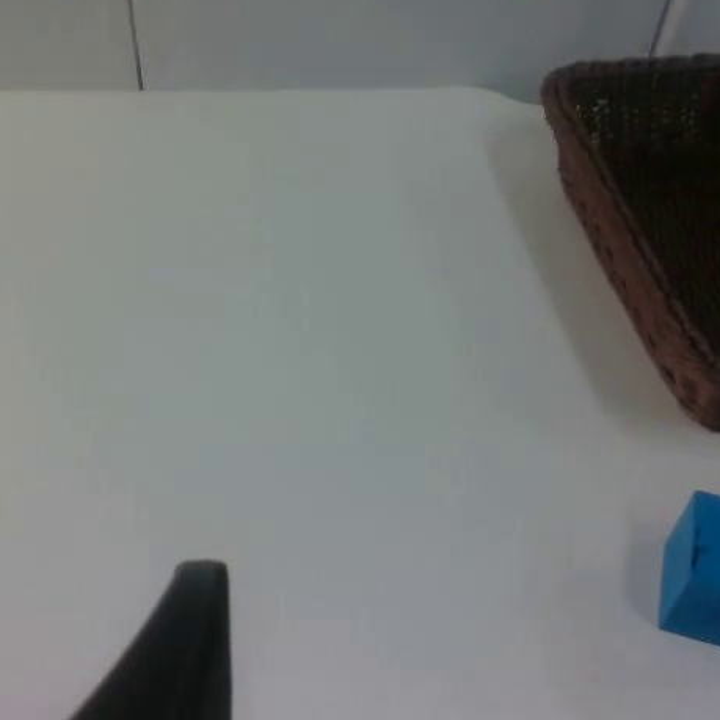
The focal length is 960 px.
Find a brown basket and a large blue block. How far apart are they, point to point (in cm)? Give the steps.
Brown basket: at (665, 218), depth: about 65.6 cm
Large blue block: at (708, 571), depth: about 43.0 cm
Difference across the image: about 20.4 cm
Depth difference = 65.6 - 43.0 = 22.6 cm
Straight-line distance = sqrt(difference across the image^2 + depth difference^2) = sqrt(20.4^2 + 22.6^2) = 30.4 cm
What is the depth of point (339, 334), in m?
0.60
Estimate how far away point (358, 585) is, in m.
0.48
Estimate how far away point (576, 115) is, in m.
0.63
